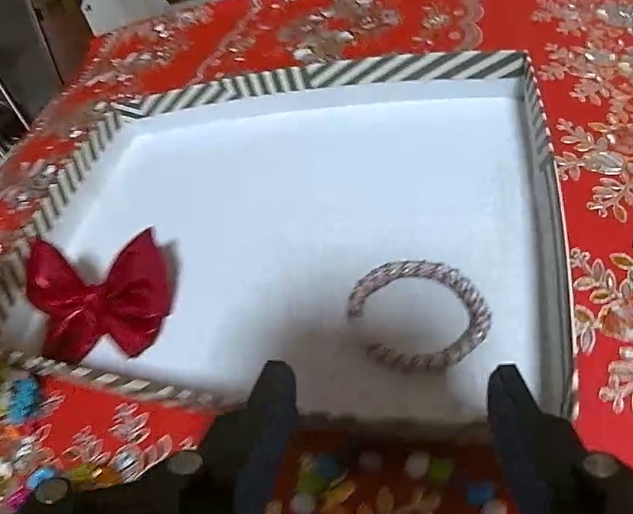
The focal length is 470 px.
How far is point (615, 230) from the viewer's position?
0.197 m

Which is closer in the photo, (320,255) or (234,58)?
(320,255)

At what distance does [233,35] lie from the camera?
1.563 ft

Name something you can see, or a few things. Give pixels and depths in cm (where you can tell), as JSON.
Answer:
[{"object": "red satin bow", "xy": [102, 300], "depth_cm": 24.4}, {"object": "braided bracelet", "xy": [419, 315]}]

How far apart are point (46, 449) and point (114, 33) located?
0.612 metres

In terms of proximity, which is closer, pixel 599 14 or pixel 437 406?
pixel 437 406

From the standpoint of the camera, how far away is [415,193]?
247 millimetres

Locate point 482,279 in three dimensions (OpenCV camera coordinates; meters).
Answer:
(0.075, 0.010, 0.203)

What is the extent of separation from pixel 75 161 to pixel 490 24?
0.361m

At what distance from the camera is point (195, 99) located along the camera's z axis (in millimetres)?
341

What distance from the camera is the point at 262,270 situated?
24.7 centimetres

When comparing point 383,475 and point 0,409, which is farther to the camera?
point 0,409

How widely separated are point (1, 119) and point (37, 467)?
244.3cm

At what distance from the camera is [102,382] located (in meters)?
0.198

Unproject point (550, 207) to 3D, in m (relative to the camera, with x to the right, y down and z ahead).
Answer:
(0.107, -0.023, 0.196)

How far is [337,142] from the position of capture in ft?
0.958

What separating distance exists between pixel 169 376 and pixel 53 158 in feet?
1.119

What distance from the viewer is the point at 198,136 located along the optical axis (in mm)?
349
